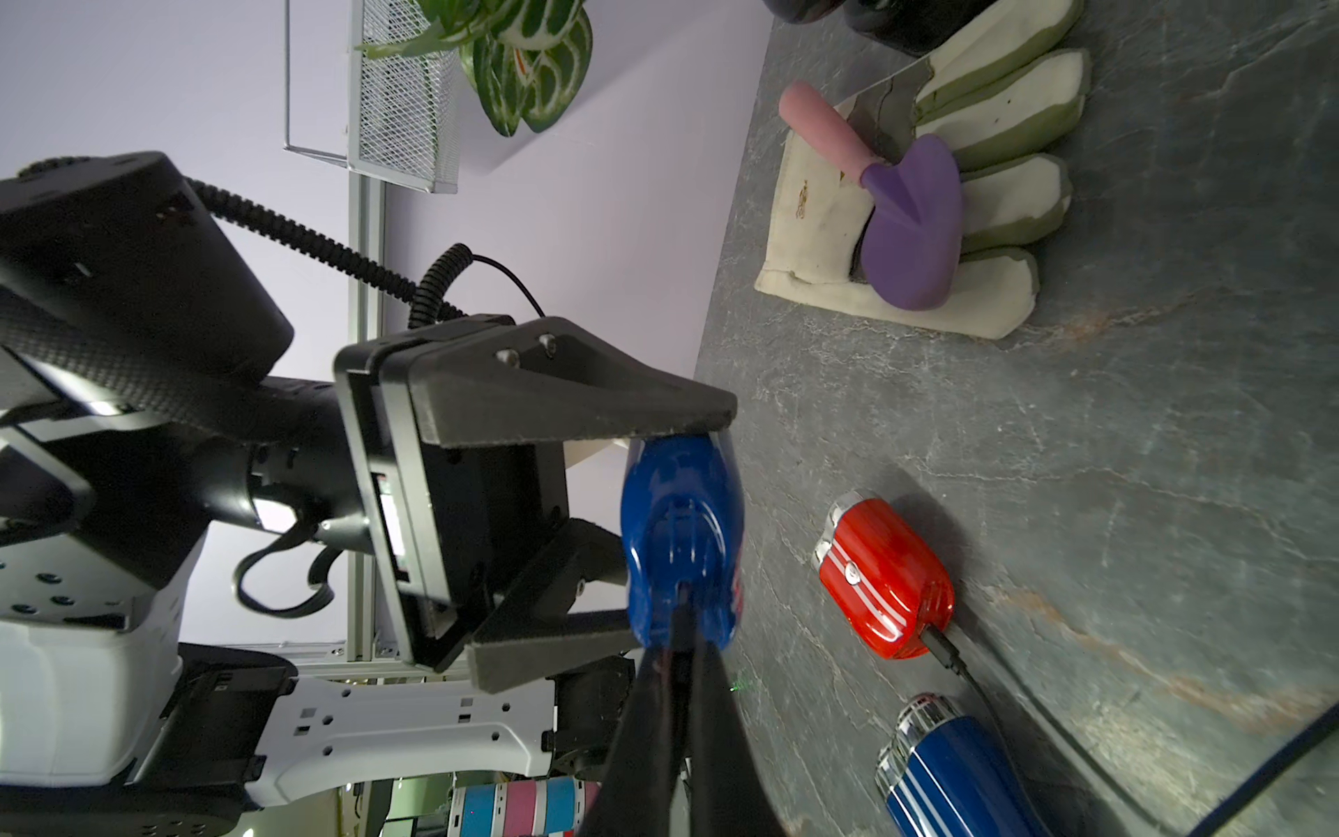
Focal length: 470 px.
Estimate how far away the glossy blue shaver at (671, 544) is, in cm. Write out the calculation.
Real size ≈ 3.0 cm
Edge pixels: (623, 548), (743, 539)
Size in pixels = √((743 − 623)² + (548 − 539)²) = 120 px
Distance = focal length × real size / size in pixels = 470 × 3.0 / 120 = 11.8 cm
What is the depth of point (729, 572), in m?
0.117
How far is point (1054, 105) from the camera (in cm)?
18.1
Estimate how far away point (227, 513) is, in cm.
15.9
